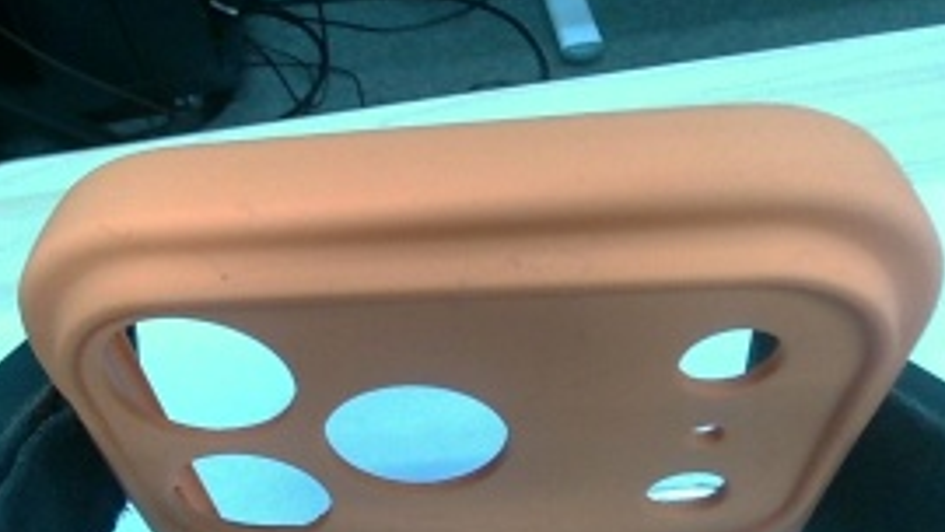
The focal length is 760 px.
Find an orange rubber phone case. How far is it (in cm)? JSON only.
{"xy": [502, 260], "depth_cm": 5.5}
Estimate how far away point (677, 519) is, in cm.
7.6
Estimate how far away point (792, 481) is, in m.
0.072
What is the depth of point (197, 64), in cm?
123.6
